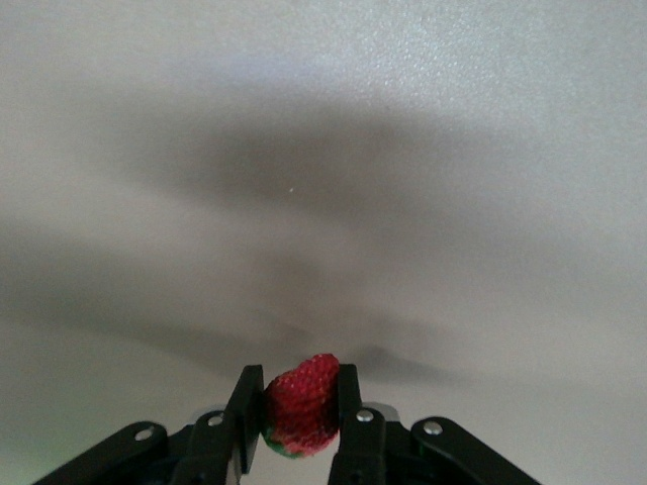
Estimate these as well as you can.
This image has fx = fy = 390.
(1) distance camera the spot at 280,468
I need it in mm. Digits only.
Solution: 200
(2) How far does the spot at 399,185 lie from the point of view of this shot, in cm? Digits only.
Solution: 14.6
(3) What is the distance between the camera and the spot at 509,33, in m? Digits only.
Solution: 0.125
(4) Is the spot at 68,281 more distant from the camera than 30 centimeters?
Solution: Nope.
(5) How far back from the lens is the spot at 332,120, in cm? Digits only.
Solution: 14.1
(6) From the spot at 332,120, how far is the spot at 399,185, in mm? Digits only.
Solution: 34
